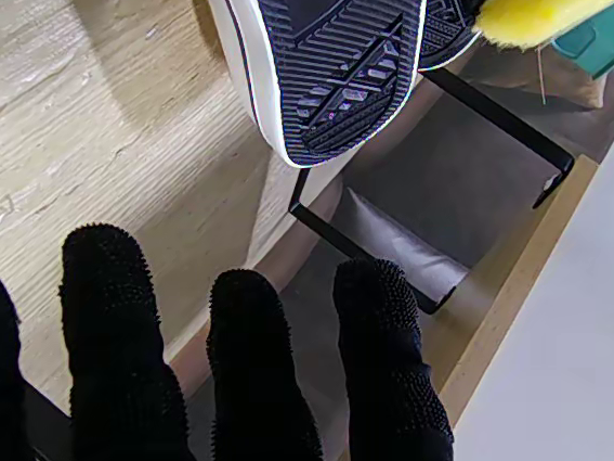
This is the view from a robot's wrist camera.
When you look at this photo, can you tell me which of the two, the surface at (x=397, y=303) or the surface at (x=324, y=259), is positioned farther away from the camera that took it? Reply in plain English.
The surface at (x=324, y=259) lies farther out.

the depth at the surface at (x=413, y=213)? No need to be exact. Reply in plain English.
I'd estimate 62 centimeters.

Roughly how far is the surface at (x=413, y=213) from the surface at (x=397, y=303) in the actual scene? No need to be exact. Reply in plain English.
Around 50 centimeters.

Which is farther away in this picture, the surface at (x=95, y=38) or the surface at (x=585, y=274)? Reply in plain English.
Farther: the surface at (x=585, y=274)

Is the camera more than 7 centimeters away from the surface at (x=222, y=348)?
yes

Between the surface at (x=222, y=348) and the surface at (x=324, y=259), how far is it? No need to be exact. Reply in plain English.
~45 centimeters

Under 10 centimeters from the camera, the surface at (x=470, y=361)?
no

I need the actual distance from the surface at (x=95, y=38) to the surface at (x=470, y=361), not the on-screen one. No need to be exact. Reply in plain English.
The distance is about 20 centimeters.

